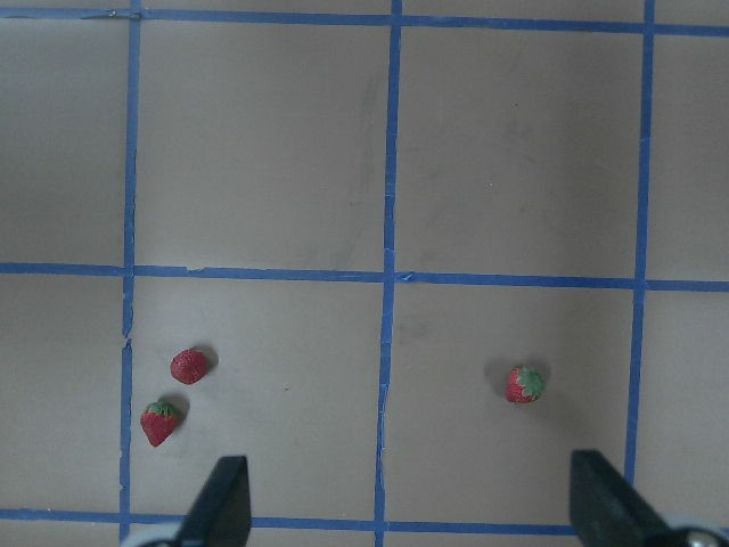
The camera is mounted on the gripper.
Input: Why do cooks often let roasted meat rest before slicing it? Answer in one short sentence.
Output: Resting helps the meat keep more of its juices when it is cut.
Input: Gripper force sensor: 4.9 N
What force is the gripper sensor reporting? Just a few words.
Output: 4.9 N
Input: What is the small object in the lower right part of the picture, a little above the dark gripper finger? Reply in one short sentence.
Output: It is a red strawberry with a green leafy top.
Input: If I drew a straight line from the spot at pixel column 658, row 433 to the spot at pixel column 347, row 177, how long would it be (inches)? No need to be exact. Don't use digits.
Output: Fifteen inches
Input: What's the distance from my viewpoint to the lone berry near column 524, row 384 (inches)? No need to be exact. Don't use digits.
Output: Nineteen inches
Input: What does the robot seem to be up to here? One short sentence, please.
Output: It seems to be getting ready to pick up small fruit from a taped surface.
Input: Estimate depth: the spot at pixel column 658, row 433. (Unit: inches) No need to be exact. Don't use digits.
Output: Twenty inches
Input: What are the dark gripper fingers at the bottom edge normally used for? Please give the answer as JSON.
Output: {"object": "gripper fingers", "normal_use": "grasping and holding objects"}
